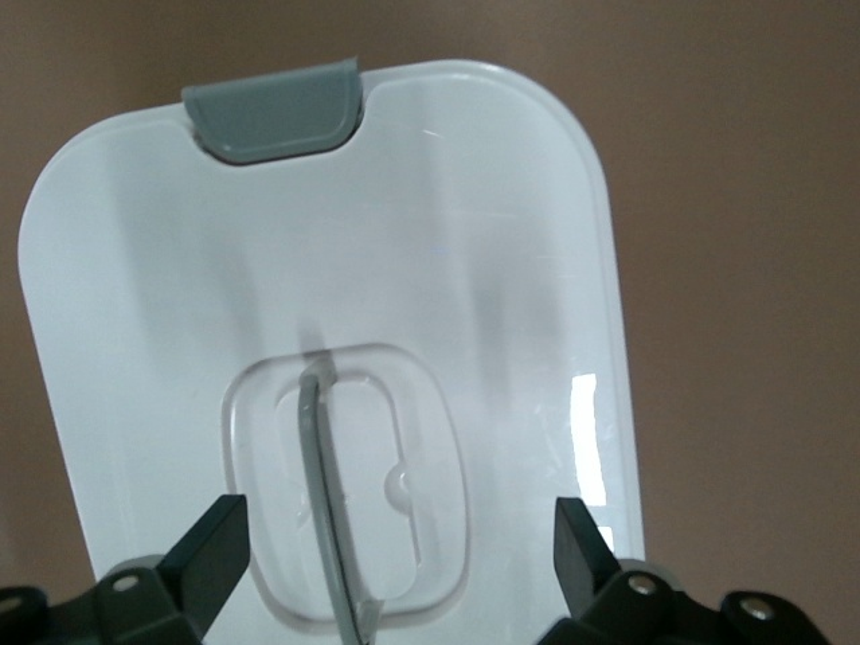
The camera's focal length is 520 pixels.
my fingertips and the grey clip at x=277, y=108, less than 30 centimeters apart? yes
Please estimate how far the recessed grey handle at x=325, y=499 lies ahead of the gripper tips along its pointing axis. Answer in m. about 0.054 meters
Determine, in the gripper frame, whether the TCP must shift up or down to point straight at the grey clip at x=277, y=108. up
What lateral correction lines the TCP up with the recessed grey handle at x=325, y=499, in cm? left by 3.6 centimeters
